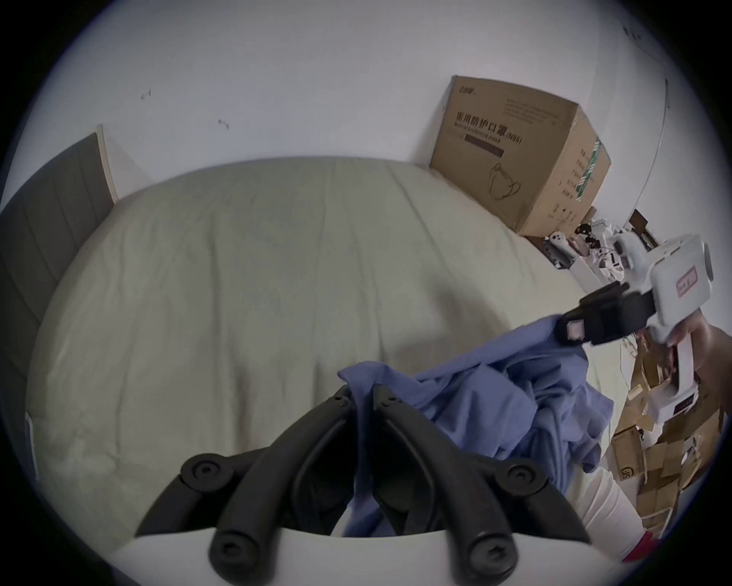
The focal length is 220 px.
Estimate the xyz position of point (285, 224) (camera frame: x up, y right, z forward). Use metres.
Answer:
(0.132, -0.153, 0.379)

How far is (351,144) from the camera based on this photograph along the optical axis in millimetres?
757

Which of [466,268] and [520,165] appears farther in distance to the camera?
[520,165]

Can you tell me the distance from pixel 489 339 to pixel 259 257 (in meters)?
0.368

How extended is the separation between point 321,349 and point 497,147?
0.835 meters

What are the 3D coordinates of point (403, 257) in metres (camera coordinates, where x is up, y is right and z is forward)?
(0.062, 0.063, 0.363)

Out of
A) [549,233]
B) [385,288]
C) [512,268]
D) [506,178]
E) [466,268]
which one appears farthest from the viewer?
[549,233]

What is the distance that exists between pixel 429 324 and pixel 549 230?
0.748 m

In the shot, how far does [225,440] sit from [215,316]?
0.496 ft

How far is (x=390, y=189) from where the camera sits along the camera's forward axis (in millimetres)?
571

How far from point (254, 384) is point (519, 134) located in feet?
2.956

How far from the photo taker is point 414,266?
35.2cm

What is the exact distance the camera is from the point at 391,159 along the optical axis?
86.2cm

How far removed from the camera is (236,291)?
0.856 feet

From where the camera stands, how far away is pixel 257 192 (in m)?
0.459

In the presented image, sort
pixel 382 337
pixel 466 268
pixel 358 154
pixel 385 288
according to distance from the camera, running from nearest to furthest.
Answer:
pixel 382 337 < pixel 385 288 < pixel 466 268 < pixel 358 154

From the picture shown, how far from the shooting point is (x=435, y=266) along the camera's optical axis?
362 mm

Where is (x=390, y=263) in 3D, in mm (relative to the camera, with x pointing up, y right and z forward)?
(50, 40, 348)

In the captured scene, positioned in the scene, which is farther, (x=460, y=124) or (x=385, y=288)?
(x=460, y=124)

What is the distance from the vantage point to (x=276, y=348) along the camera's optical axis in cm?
22.3

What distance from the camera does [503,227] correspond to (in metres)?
0.581

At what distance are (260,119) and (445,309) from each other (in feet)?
2.855

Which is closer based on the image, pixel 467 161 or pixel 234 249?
pixel 234 249
